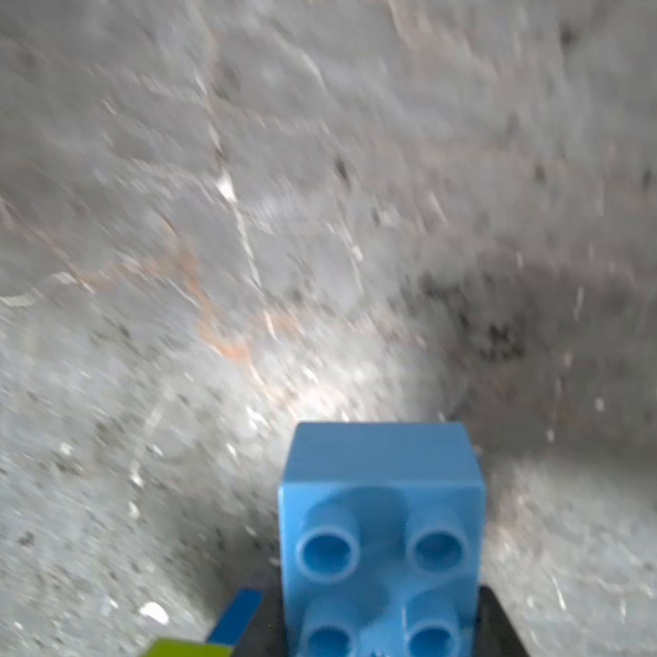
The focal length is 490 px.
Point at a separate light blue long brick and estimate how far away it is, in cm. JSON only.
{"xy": [381, 502], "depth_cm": 7.7}
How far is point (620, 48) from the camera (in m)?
0.088
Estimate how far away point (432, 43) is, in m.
0.097
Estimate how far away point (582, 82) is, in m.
0.092
